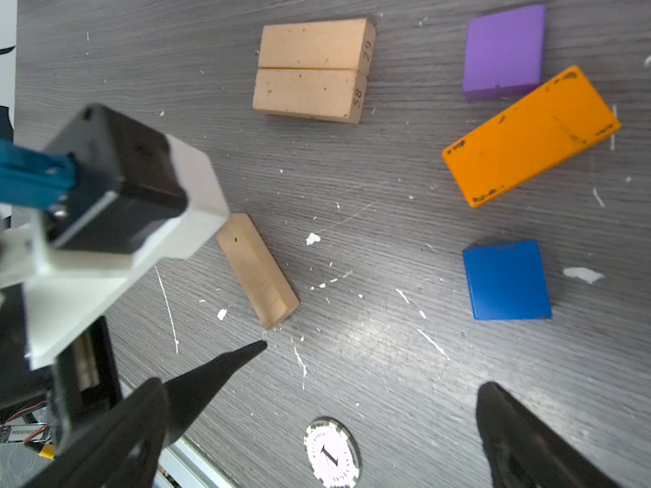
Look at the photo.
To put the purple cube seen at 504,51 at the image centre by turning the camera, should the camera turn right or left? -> right
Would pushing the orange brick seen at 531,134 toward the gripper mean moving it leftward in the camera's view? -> yes
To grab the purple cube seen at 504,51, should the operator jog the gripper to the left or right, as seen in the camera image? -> right
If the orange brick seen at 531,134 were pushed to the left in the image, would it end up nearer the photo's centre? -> yes
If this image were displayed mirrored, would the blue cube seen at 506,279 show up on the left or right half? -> left
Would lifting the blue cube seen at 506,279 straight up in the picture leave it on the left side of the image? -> no
